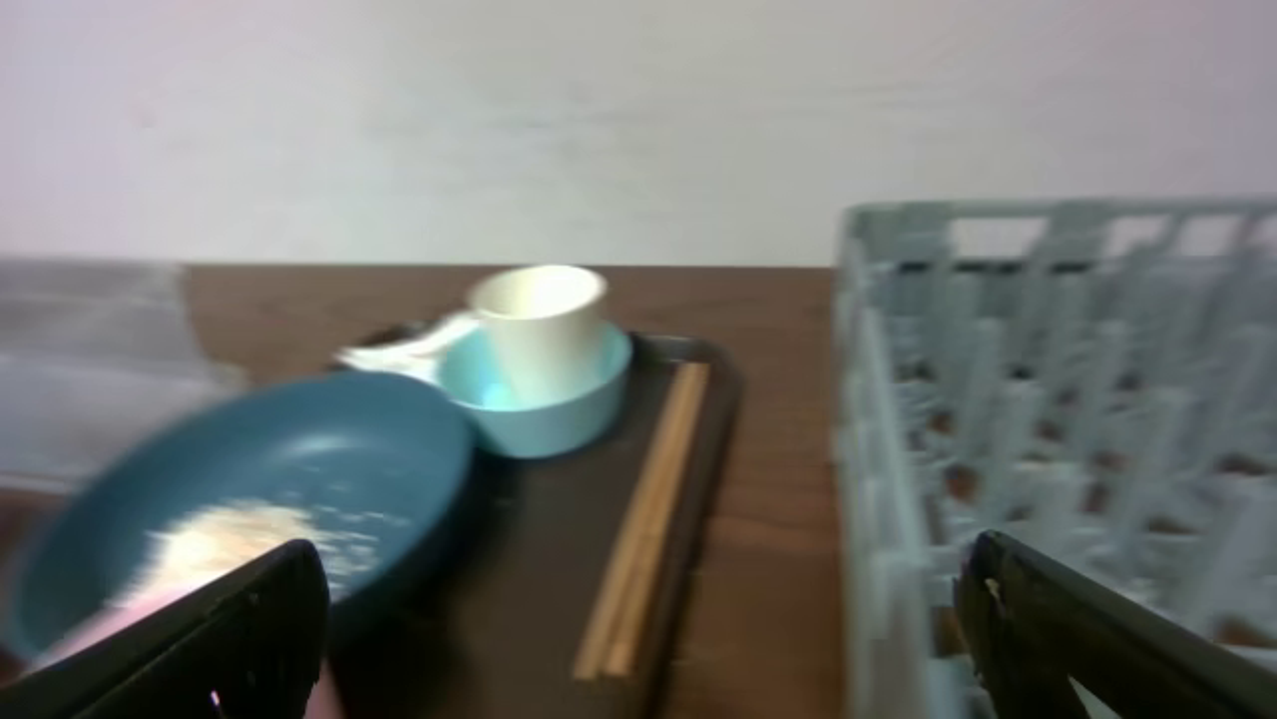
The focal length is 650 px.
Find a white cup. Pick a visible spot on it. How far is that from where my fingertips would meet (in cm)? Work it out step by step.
Where the fingertips would meet: at (631, 594), depth ≈ 9.5 cm
White cup: at (547, 338), depth ≈ 35.7 cm
Forward = object depth - fingertip depth = 35.7 - 9.5 = 26.2 cm
Right of the fingertips ≈ -4.6 cm
Down from the fingertips ≈ -4.5 cm
Straight-line distance = √(forward² + right² + down²) = √(26.2² + (-4.6)² + (-4.5)²) = 27.0 cm
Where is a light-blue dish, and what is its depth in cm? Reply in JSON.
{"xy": [525, 432], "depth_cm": 36.5}
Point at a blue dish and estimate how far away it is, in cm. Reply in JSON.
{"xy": [348, 442], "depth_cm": 39.0}
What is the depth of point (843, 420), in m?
0.366
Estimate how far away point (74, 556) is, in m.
0.308
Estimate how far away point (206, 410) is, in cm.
36.9
